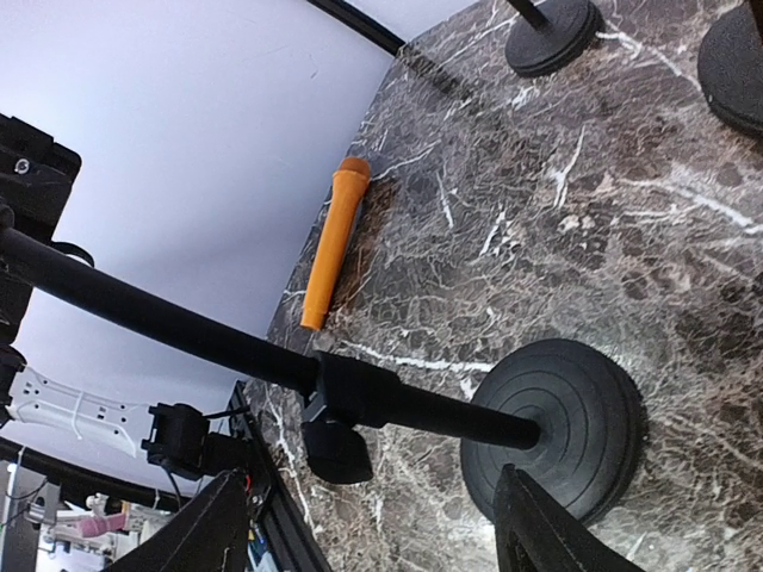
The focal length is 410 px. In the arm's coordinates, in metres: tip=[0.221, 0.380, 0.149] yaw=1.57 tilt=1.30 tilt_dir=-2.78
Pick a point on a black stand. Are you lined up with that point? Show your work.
Black stand: pixel (554, 32)
Spot straight below the gripper: (588, 502)
Error right in the picture ≈ 0.117 m (measured parallel to the ground, though from here the point appears left of the landing spot)
Error up in the picture ≈ 0.344 m
Picture right, in the arm's axes = (cos(yaw), sin(yaw)) = (cos(1.57), sin(1.57)) = (0.001, 1.000)
Picture up, in the arm's axes = (-sin(yaw), cos(yaw)) = (-1.000, 0.001)
Move = error right × picture right + error up × picture up = 0.117 × (0.001, 1.000) + 0.344 × (-1.000, 0.001) = (-0.344, 0.117) m
Goal = tip + move = (0.221, 0.380) + (-0.344, 0.117) = (-0.123, 0.497) m
Length of the move = √((-0.344)² + 0.117²) = 0.363 m
Lined up (within 0.02 m)? 0.363 ≥ 0.02, so no
